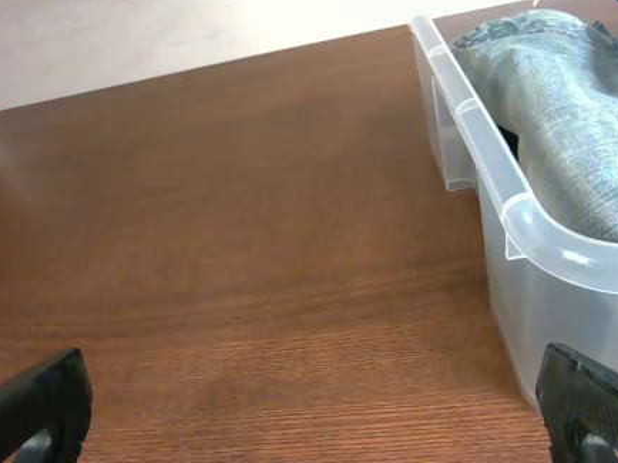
> In the picture from the camera on the wrist, what's the up/down difference between the light jeans at pixel x=614, y=136 and the gripper's direction line (cm)?
up 1.4 cm
> Tell me which way, left or right, the TCP should go for the light jeans at pixel x=614, y=136.
right
> In the approach direction, what's the distance between the fingertips and the light jeans at pixel x=614, y=136 (cm)?
around 11.7 cm
